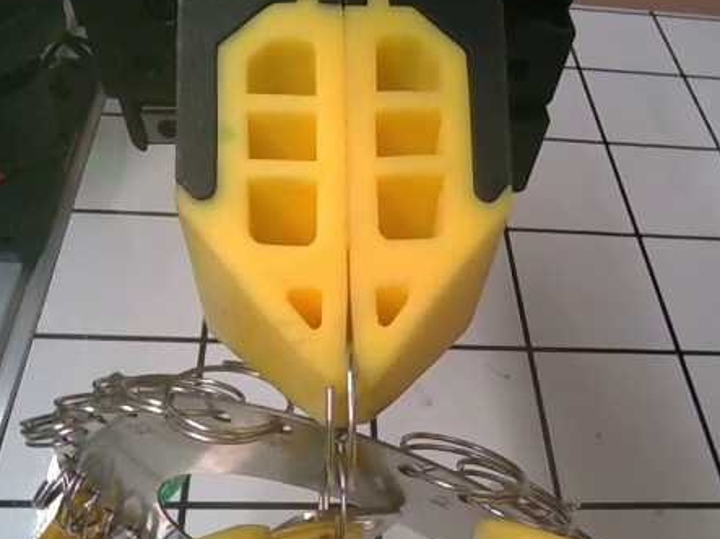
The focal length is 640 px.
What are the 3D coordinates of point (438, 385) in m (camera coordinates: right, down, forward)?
(0.046, 0.069, 0.376)

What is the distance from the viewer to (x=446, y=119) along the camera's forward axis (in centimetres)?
10.0

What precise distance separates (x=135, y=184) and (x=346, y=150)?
1.276 feet

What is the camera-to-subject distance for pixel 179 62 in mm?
100

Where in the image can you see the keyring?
[223, 455]

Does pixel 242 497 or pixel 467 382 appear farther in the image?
pixel 467 382

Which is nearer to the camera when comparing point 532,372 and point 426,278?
point 426,278

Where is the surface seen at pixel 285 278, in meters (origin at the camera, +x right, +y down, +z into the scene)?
(-0.011, 0.001, 0.091)

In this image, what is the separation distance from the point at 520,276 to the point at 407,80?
0.342m

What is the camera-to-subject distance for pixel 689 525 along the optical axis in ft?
1.103

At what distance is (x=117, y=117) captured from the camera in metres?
0.494

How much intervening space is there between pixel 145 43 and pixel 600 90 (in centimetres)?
52.4

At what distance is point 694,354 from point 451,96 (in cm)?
37.6

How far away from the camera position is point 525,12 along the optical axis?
0.467ft

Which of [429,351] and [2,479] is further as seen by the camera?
[2,479]

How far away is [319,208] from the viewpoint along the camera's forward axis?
0.095m

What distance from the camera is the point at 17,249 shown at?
0.397 metres

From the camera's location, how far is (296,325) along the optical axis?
90 mm
